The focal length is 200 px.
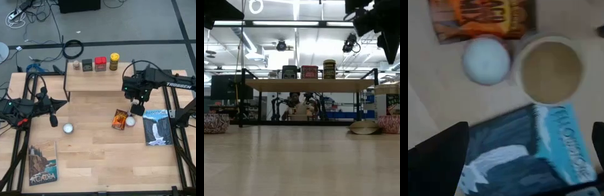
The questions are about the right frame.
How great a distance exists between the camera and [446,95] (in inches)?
11.77

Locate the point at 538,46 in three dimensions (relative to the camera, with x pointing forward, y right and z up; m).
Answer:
(0.155, 0.025, 0.039)

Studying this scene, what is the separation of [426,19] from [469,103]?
12.4 centimetres

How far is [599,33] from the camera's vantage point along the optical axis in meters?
0.248

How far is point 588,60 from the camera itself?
263 mm

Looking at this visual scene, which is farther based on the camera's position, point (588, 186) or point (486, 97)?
point (588, 186)

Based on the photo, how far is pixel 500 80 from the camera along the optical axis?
9.94 inches

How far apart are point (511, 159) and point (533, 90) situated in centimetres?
18.7

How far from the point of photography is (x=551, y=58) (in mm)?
159

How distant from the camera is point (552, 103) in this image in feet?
0.564

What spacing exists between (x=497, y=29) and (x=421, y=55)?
0.111 metres

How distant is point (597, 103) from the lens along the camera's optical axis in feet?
0.934

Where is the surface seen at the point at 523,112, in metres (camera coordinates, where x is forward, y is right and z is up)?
(0.293, 0.026, -0.021)

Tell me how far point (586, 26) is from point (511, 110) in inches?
5.88

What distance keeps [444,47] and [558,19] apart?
15.1 cm

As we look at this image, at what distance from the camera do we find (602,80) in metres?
0.272

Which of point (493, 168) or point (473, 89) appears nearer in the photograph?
point (473, 89)

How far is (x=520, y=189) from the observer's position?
1.131ft

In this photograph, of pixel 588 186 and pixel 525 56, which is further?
pixel 588 186

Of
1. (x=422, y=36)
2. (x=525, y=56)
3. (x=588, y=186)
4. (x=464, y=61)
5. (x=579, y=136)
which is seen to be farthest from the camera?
(x=588, y=186)

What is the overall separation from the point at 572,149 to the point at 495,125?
12.3cm

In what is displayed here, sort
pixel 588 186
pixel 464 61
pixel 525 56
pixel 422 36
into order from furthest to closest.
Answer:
pixel 588 186 > pixel 422 36 > pixel 464 61 > pixel 525 56

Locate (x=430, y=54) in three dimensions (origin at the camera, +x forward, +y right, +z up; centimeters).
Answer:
(27.8, -10.2, 5.8)
